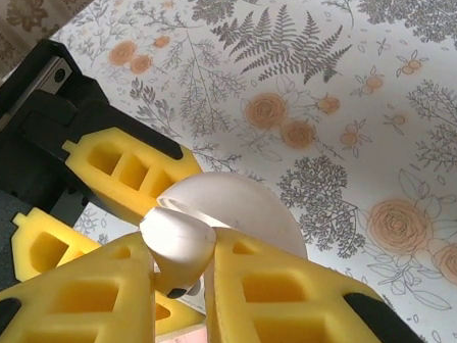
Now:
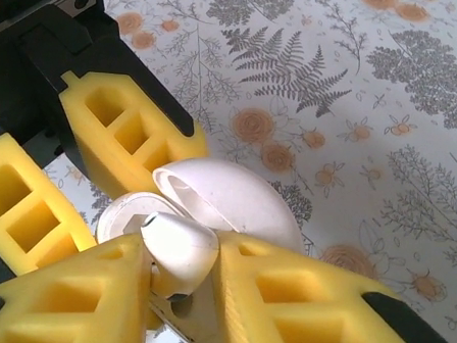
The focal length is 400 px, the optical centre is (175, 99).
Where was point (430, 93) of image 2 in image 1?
[432, 20]
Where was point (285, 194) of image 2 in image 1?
[315, 167]
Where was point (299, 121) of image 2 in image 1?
[309, 92]
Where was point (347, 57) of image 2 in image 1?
[338, 14]
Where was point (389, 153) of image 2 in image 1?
[407, 94]
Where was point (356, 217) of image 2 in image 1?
[393, 168]
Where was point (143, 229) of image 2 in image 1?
moved
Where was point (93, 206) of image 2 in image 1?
hidden
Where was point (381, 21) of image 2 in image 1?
out of view
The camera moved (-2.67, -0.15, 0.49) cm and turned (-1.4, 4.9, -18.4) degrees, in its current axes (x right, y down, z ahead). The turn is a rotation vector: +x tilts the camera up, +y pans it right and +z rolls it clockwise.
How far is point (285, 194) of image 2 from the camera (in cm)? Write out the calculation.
Match in image 1: (315, 167)
Lens distortion: small
With the camera's turn undone = (315, 167) rotated by (1.4, -4.9, 18.4) degrees = (252, 190)
Shift in x = 252 - 285 = -33 px
Pixels from centre = 252 - 175 = 77 px
Depth = (focal length × move right - pixels from centre × move ahead) / shift = (400 × (-2.67) - 77 × 0.49) / (-33) = (-1068 - 37.73) / (-33) = -1105.73 / (-33) = 33.5 cm
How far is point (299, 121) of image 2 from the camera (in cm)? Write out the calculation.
Match in image 1: (309, 92)
Lens distortion: small
With the camera's turn undone = (309, 92) rotated by (1.4, -4.9, 18.4) degrees = (269, 119)
Shift in x = 269 - 299 = -30 px
Pixels from centre = 269 - 175 = 94 px
Depth = (focal length × move right - pixels from centre × move ahead) / shift = (400 × (-2.67) - 94 × 0.49) / (-30) = (-1068 - 46.06) / (-30) = -1114.06 / (-30) = 37.1 cm
